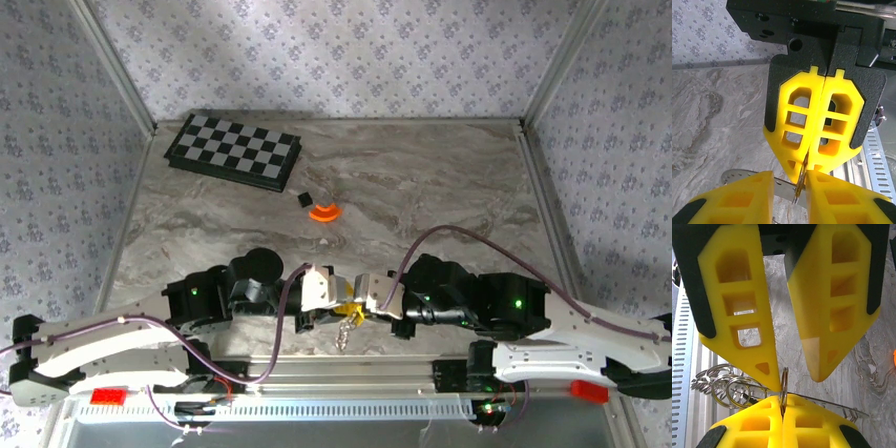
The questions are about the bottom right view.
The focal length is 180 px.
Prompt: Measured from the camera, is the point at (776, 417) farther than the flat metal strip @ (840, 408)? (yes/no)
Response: No.

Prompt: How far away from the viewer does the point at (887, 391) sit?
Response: 39.4 centimetres.

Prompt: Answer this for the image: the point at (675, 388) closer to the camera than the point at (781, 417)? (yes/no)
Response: No.

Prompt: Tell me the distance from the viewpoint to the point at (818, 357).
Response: 7.6 centimetres.

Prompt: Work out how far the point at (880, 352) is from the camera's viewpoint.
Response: 43.5 centimetres.

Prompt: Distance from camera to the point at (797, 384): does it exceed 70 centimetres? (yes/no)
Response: No.

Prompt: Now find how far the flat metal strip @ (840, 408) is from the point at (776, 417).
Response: 33.0 centimetres.

